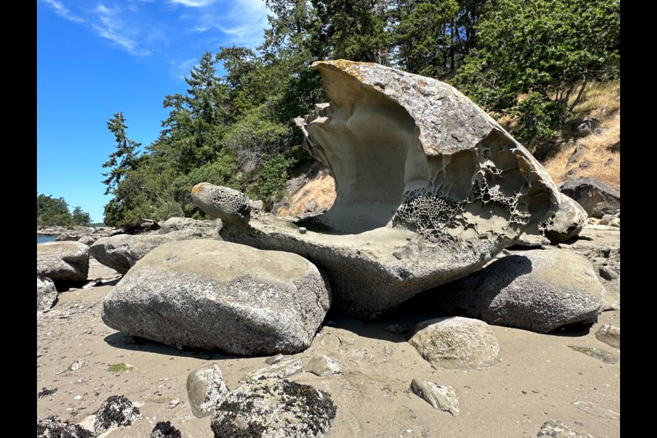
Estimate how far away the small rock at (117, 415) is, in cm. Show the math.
Edges: (93, 425), (140, 411)
Actual size ≈ 30.8 cm
Apparent size = √((140 − 93)² + (425 − 411)²) = 49 px
Focal length ≈ 380 px
Depth = focal length × actual size ÷ apparent size = 380 × 30.8 ÷ 49 = 238.9 cm
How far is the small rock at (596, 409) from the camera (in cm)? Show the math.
Edges: (573, 402), (619, 419)
Actual size ≈ 31.4 cm
Apparent size = √((619 − 573)² + (419 − 402)²) = 49 px
Depth = focal length × actual size ÷ apparent size = 380 × 31.4 ÷ 49 = 243.5 cm
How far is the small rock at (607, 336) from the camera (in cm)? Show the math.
Edges: (609, 324), (609, 346)
Actual size ≈ 20.0 cm
Apparent size = 346 − 324 = 22 px
Depth = focal length × actual size ÷ apparent size = 380 × 20.0 ÷ 22 = 345.5 cm
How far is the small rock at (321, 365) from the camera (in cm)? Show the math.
Edges: (308, 361), (341, 372)
Actual size ≈ 27.2 cm
Apparent size = √((341 − 308)² + (372 − 361)²) = 35 px
Depth = focal length × actual size ÷ apparent size = 380 × 27.2 ÷ 35 = 295.3 cm
